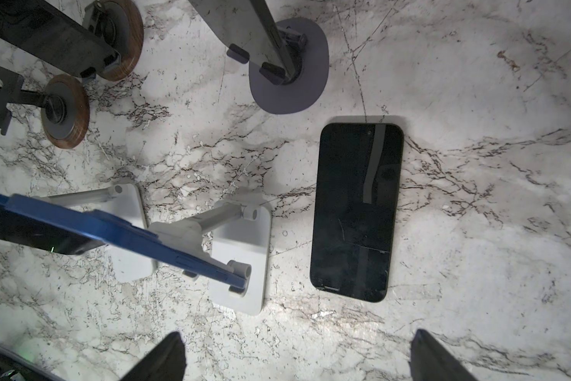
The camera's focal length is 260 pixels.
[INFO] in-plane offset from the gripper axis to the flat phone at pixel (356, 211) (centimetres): right: 5.8 and down: 2.3
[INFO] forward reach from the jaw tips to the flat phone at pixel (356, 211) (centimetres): 13.7
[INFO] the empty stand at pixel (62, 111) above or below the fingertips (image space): above
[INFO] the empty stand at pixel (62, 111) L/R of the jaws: left
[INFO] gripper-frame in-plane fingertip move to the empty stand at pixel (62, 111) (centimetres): left: 30.4 and up: 3.1
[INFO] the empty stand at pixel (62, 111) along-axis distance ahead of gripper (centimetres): 30.0
